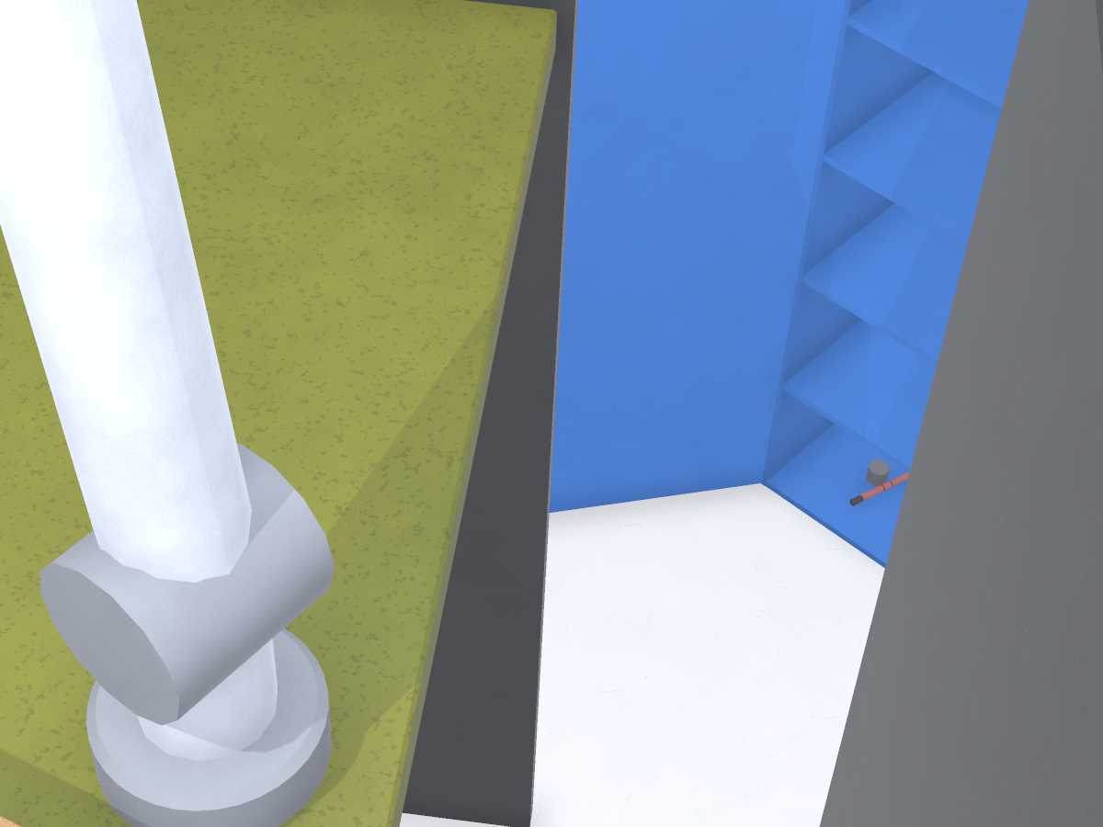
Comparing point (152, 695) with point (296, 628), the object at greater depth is point (296, 628).
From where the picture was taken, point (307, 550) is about 72.9 cm away.
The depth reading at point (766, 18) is 165.1 cm.
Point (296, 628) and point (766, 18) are 93.2 cm apart.
